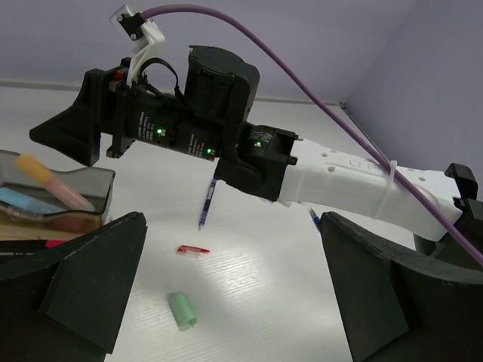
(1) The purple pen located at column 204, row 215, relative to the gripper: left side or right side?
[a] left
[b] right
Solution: a
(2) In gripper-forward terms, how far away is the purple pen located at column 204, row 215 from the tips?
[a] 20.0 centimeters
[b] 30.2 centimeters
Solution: a
